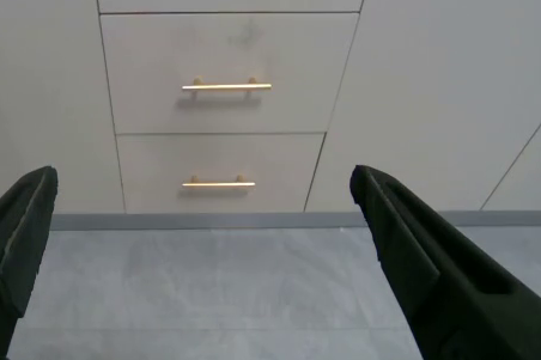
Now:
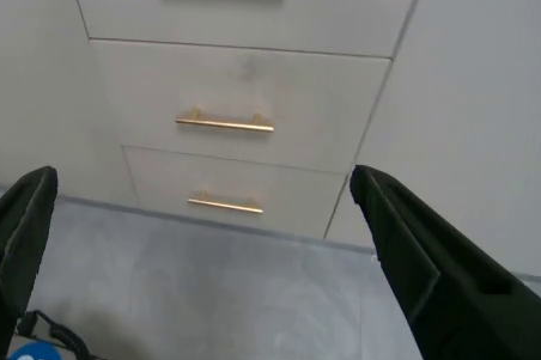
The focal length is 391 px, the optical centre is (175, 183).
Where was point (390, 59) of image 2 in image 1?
[359, 12]
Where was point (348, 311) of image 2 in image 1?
[337, 276]
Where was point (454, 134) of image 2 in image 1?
[402, 77]
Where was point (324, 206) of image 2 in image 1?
[305, 170]
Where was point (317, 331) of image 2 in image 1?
[317, 298]
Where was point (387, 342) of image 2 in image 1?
[376, 294]
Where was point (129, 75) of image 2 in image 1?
[137, 51]
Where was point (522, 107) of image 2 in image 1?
[444, 45]
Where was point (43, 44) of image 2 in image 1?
[51, 25]
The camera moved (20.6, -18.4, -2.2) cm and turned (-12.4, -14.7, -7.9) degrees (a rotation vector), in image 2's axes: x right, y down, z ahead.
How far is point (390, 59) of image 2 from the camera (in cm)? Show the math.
In image 1: (359, 12)
Lens distortion: small
With the camera's turn undone = (359, 12) rotated by (12.4, 14.7, 7.9) degrees = (582, -106)
Disparity in x = 582 - 390 = 192 px
Pixels from centre = 582 - 175 = 407 px
Depth = (focal length × move right - pixels from centre × move ahead) / disparity = (391 × 20.6 - 407 × (-2.2)) / 192 = (8054.6 - (-895.4)) / 192 = 8950 / 192 = 46.6 cm
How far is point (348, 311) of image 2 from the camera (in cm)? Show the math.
In image 1: (337, 276)
Lens distortion: small
With the camera's turn undone = (337, 276) rotated by (12.4, 14.7, 7.9) degrees = (452, 228)
Disparity in x = 452 - 348 = 104 px
Pixels from centre = 452 - 175 = 277 px
Depth = (focal length × move right - pixels from centre × move ahead) / disparity = (391 × 20.6 - 277 × (-2.2)) / 104 = (8054.6 - (-609.4)) / 104 = 8664 / 104 = 83.3 cm
